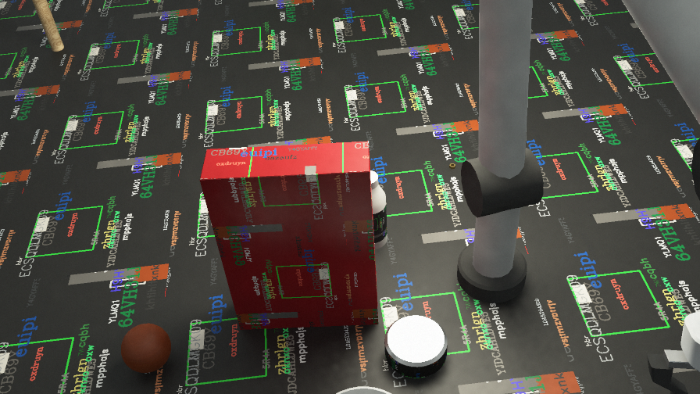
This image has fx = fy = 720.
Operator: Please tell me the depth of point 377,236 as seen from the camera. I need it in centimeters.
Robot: 112.7 centimetres
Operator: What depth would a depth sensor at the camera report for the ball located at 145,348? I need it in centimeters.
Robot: 96.1 centimetres
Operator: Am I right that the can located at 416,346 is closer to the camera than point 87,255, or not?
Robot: yes
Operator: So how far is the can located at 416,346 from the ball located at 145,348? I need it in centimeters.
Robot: 36.1 centimetres
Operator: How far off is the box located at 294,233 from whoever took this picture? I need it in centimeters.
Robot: 90.9 centimetres
